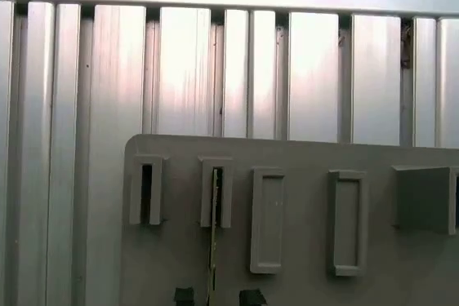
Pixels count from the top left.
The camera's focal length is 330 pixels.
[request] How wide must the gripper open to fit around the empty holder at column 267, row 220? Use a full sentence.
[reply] The span of the empty holder at column 267, row 220 from edge to edge is 18 mm.
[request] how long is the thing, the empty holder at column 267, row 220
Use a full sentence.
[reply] The longest measurement of the empty holder at column 267, row 220 is around 58 mm.
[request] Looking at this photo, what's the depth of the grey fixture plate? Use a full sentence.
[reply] The grey fixture plate sits 189 mm from the camera.
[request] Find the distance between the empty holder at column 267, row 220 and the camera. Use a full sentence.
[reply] Looking through the camera, the empty holder at column 267, row 220 is about 180 mm away.
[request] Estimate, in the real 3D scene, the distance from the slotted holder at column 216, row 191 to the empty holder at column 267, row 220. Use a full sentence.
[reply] The 3D distance between the slotted holder at column 216, row 191 and the empty holder at column 267, row 220 comes to 37 mm.
